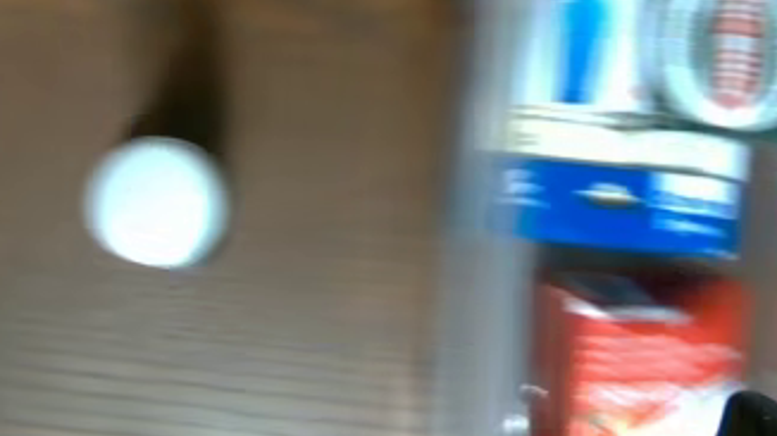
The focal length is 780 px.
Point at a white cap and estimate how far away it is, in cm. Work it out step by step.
Pixel: (156, 196)
Endpoints: (157, 136), (157, 265)
Size in the image = 265 - 136 = 129 px
Physical size: about 3.1 cm
Distance from the camera = focal length * physical size / size in the image = 780 * 3.1 / 129 = 18.7 cm
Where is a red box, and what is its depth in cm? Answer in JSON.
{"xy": [637, 339], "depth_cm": 27.4}
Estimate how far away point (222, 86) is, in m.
0.294
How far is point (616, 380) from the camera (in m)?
0.275
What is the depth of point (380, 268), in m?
0.304
